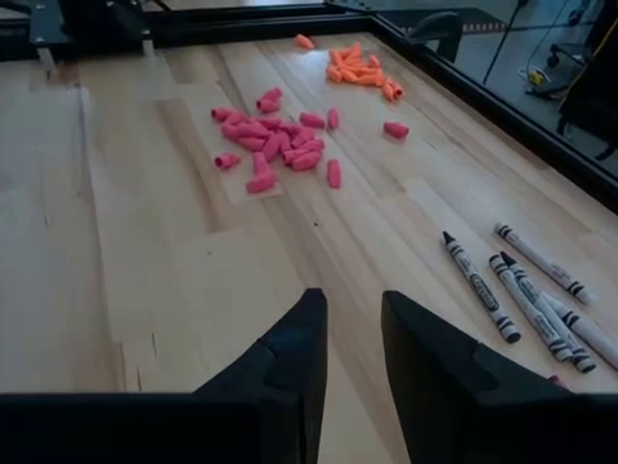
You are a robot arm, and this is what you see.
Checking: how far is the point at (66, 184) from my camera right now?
About 31.9 cm.

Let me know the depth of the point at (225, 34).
About 53.9 cm.

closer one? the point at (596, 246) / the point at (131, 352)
The point at (131, 352).

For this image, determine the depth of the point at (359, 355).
About 23.1 cm.

